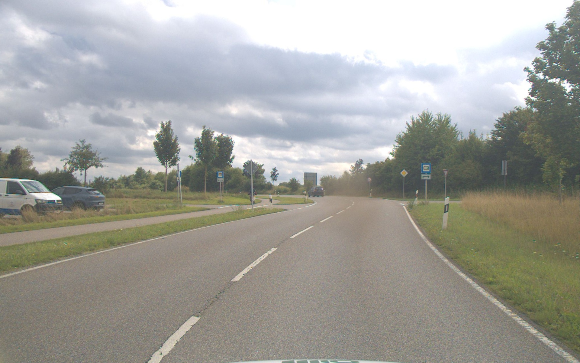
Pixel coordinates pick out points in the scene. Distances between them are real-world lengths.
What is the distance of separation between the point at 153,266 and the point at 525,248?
8.99 metres

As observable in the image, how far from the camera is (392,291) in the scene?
22.9 ft

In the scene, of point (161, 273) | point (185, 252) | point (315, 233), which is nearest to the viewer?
point (161, 273)

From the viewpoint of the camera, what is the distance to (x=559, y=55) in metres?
16.4

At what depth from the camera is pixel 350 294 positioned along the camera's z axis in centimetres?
674

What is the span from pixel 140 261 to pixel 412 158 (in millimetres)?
50507

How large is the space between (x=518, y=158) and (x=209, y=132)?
29900mm

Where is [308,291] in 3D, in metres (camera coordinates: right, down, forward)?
(0.20, 1.51, 6.87)

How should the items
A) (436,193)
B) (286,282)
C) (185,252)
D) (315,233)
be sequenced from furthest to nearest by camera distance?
1. (436,193)
2. (315,233)
3. (185,252)
4. (286,282)

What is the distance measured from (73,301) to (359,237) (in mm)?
8655

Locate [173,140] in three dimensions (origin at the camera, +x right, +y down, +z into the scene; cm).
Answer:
(-1294, -390, 5215)

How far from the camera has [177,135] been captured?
5194cm

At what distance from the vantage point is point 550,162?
23360mm

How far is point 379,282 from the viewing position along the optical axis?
7548 millimetres

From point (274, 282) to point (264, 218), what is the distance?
14.5 m

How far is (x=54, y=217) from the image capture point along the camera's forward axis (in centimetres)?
2378

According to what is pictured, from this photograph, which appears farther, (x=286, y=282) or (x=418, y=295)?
(x=286, y=282)

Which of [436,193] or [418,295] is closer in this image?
[418,295]

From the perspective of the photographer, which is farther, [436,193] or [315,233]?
[436,193]

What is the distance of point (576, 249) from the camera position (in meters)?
11.4

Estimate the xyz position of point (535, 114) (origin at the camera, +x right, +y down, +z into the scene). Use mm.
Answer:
(8181, -2070, 16561)

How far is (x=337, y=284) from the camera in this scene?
733cm

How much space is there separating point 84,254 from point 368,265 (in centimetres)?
581
